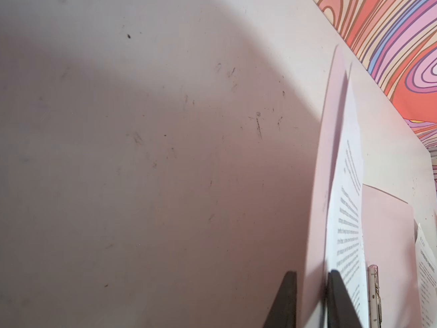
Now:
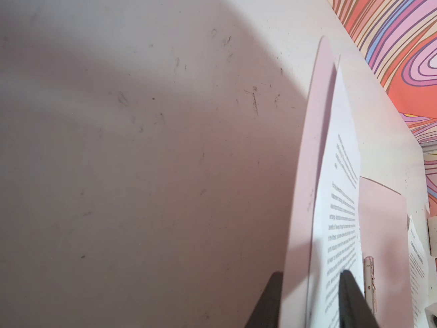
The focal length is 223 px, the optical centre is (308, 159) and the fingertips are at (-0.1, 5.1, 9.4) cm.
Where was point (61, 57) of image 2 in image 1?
[84, 108]
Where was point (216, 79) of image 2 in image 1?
[222, 110]
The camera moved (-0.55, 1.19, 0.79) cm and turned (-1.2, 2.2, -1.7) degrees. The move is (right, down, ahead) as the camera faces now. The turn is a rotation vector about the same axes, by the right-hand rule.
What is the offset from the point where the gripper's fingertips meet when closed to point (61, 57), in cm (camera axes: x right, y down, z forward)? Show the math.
Match in image 1: (84, 108)
Lens distortion: small, but non-square pixels can throw off triangulation
Depth by eye ≈ 9.3 cm
Right of the camera ≈ -10.4 cm
Down from the camera ≈ -4.0 cm
From the fingertips = (right, down, depth) - fingertips = (-10.4, -4.0, 9.3) - (-0.1, 5.1, 9.4) = (-10.3, -9.1, -0.1) cm
Between the fingers? no
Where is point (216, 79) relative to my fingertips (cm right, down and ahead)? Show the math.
Match in image 1: (222, 110)
Lens distortion: small, but non-square pixels can throw off triangulation
Depth by eye ≈ 15.3 cm
Right of the camera ≈ -6.3 cm
Down from the camera ≈ -5.1 cm
From the fingertips = (right, down, depth) - fingertips = (-6.3, -5.1, 15.3) - (-0.1, 5.1, 9.4) = (-6.2, -10.2, 5.9) cm
Between the fingers? no
